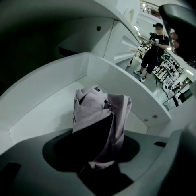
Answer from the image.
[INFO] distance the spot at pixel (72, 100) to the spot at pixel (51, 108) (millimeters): 62
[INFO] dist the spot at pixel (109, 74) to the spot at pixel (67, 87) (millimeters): 134
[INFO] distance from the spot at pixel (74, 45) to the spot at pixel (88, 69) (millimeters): 141
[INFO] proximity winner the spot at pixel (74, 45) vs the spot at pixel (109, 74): spot at pixel (109, 74)
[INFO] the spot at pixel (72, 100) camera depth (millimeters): 155
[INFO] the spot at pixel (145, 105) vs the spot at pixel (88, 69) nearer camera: spot at pixel (145, 105)
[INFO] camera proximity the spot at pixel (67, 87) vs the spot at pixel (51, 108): spot at pixel (51, 108)
